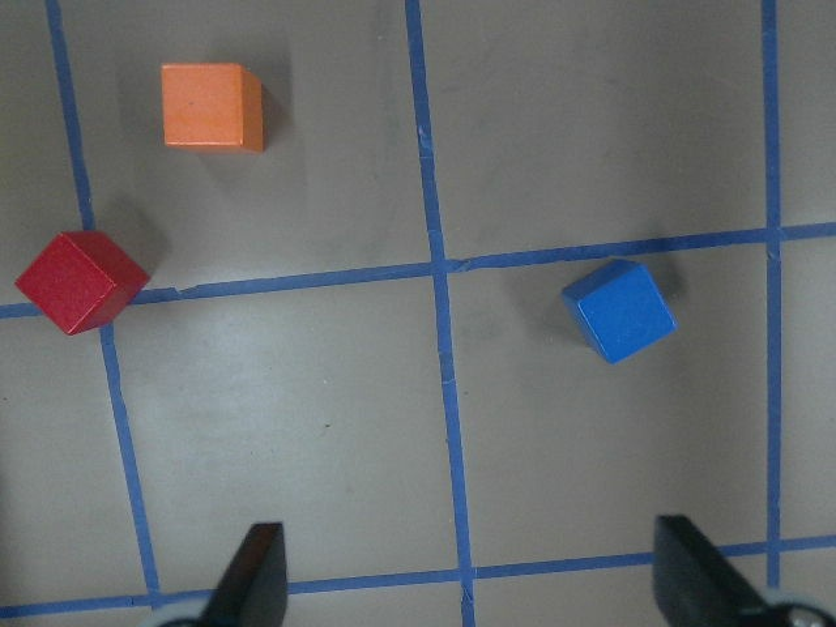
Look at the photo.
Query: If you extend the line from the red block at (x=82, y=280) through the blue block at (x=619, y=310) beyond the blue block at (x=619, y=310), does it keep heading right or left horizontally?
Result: Right
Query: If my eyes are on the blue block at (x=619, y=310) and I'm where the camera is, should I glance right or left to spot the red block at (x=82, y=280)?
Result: Left
